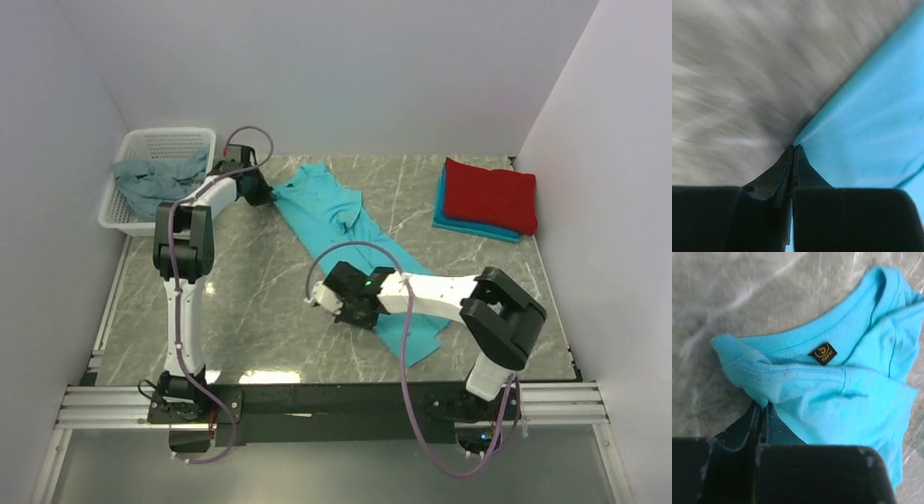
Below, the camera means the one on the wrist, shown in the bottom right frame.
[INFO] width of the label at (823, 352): 1.7 cm
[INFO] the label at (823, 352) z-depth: 16.5 cm
